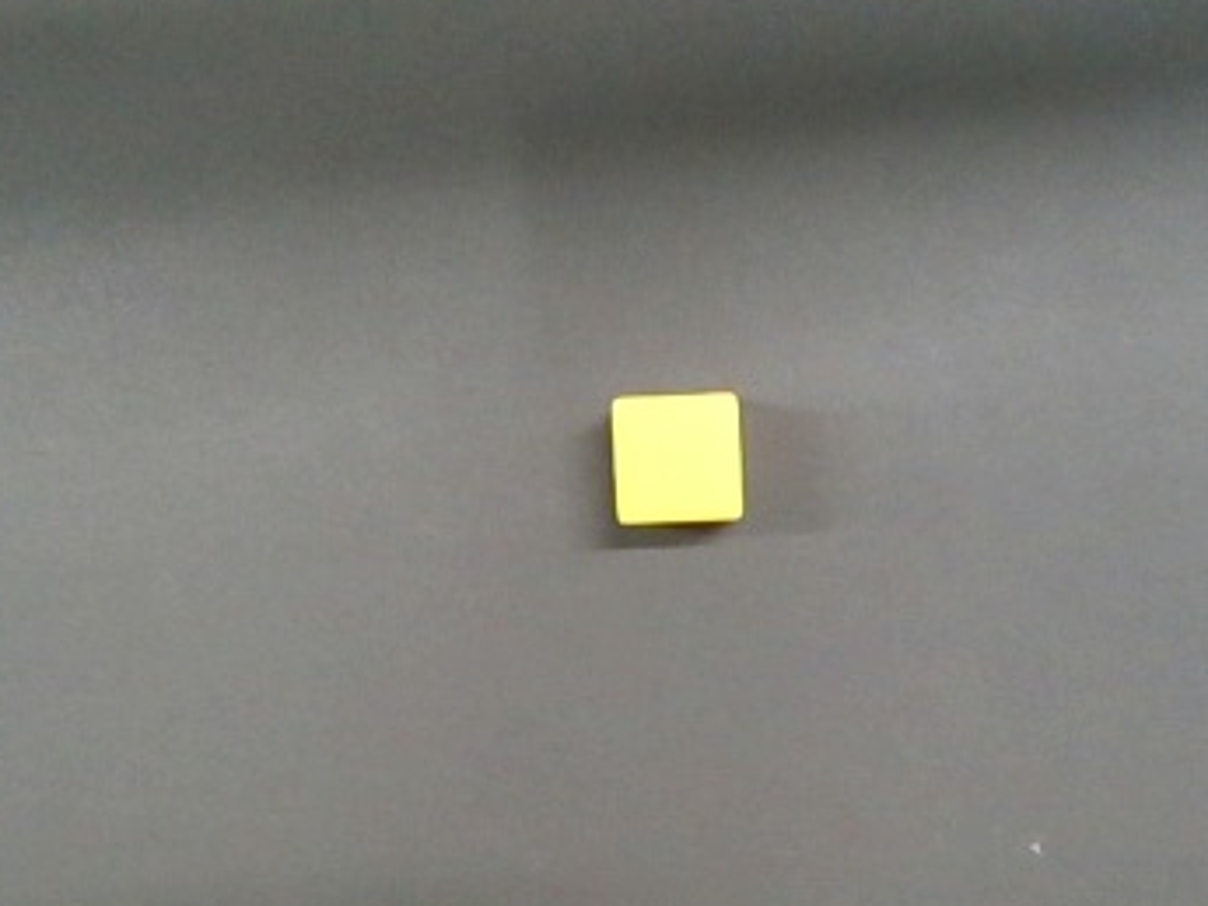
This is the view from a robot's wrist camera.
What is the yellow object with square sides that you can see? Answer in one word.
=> Block
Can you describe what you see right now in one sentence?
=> I see a single yellow block on a plain grey surface, with soft shadows around it and a tiny white speck near the bottom right.
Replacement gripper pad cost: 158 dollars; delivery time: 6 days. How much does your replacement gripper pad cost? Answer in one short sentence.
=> The replacement gripper pad costs 158 dollars.
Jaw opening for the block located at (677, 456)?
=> 5.4cm
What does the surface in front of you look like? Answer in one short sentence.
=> It is a plain, smooth-looking grey surface with darker shading towards the top.
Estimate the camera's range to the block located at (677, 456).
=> 53.4cm
